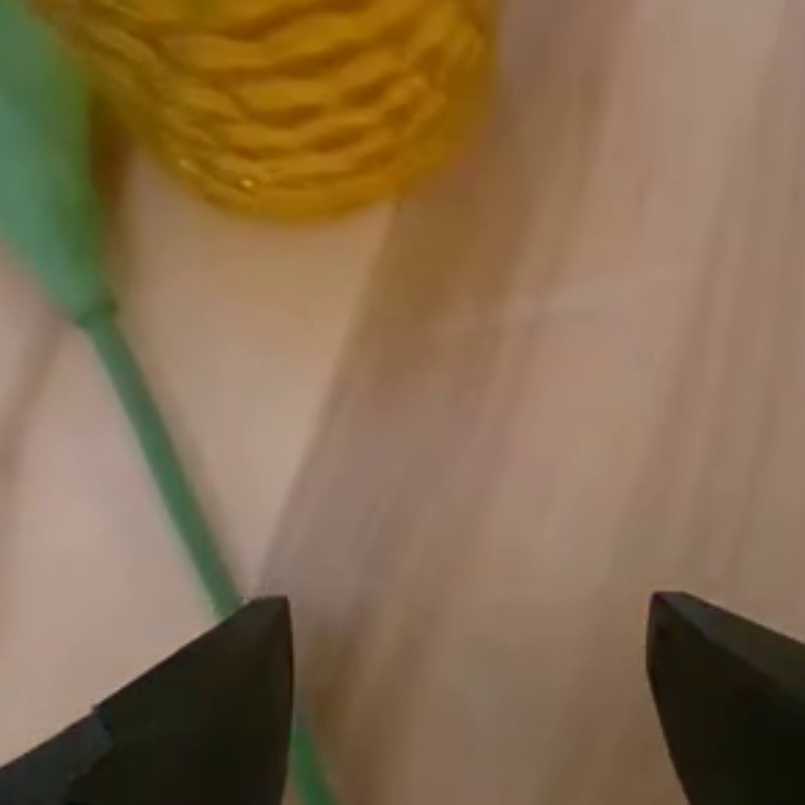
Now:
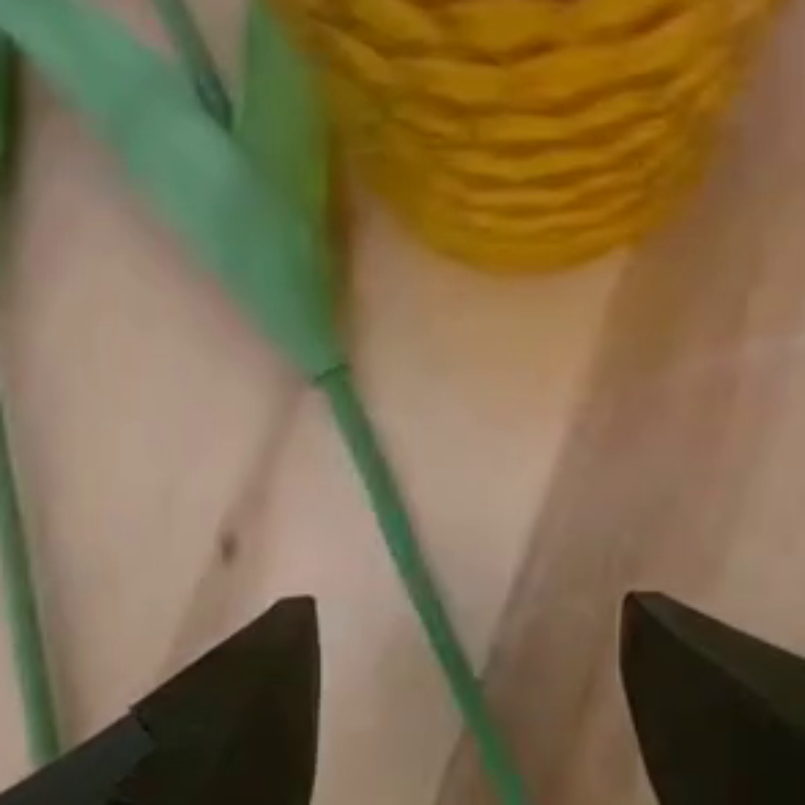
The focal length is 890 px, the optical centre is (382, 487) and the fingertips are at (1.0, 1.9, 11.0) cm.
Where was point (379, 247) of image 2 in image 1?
[142, 191]
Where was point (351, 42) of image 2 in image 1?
out of view
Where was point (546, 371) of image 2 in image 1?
[313, 322]
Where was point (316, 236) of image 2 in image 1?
[77, 171]
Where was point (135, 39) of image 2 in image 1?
out of view
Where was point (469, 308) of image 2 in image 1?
[237, 254]
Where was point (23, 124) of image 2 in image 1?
out of view
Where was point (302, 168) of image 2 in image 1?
[60, 98]
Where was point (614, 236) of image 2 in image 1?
[381, 188]
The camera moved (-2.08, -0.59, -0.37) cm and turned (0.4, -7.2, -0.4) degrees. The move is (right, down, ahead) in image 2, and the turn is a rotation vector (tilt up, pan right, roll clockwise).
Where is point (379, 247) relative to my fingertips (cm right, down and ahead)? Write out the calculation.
Same point in image 1: (142, 191)
Lens distortion: small
Corrected for the turn = (142, 191) rotated by (-0.4, 7.2, 0.4) degrees = (261, 204)
Parallax in x = 261 − 379 = -118 px
Pixels from centre = 261 − 382 = -121 px
Depth = (focal length × move right − pixels from centre × move ahead) / parallax = (890 × (-2.08) − (-121) × (-0.37)) / (-118) = (-1851.2 − 44.77) / (-118) = -1895.97 / (-118) = 16.1 cm
Right of the camera = (x − centre x) × depth / focal length = (379 − 382) × 16.1 / 890 = -0.1 cm
Down from the camera = (y − centre y) × depth / focal length = (247 − 487) × 16.1 / 890 = -4.3 cm
From the fingertips = (right, down, depth) − fingertips = (-0.1, -4.3, 16.1) − (1.0, 1.9, 11.0) = (-1.1, -6.2, 5.1) cm
Is that point where the fingertips would close? no
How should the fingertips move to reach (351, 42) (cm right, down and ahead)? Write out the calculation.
Same point in image 1: out of view, so can't triangulate
Depth by eye ≈ 9.5 cm
Right of the camera = (x − centre x) × depth / focal length = (351 − 382) × 9.5 / 890 = -0.3 cm
Down from the camera = (y − centre y) × depth / focal length = (42 − 487) × 9.5 / 890 = -4.8 cm
From the fingertips = (right, down, depth) − fingertips = (-0.3, -4.8, 9.5) − (1.0, 1.9, 11.0) = (-1.3, -6.7, -1.5) cm
Is that point where the fingertips would close? no
